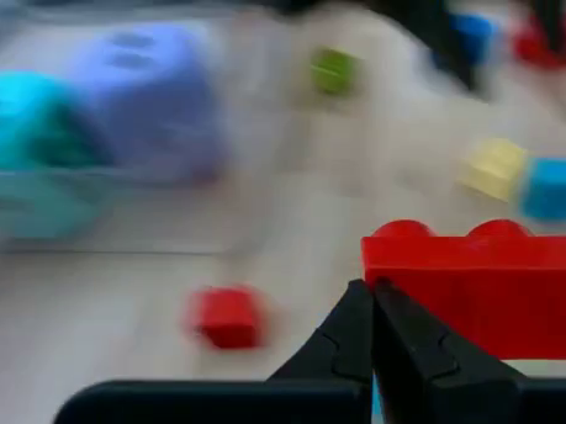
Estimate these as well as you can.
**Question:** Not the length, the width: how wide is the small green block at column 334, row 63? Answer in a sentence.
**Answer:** The real-world width of the small green block at column 334, row 63 is close to 3.5 centimeters.

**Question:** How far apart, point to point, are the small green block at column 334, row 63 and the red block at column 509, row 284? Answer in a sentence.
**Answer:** Measured in 3D, the distance from the small green block at column 334, row 63 to the red block at column 509, row 284 is 28.0 centimeters.

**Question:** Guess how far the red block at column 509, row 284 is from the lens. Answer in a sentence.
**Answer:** The distance from the camera to the red block at column 509, row 284 is 10.5 centimeters.

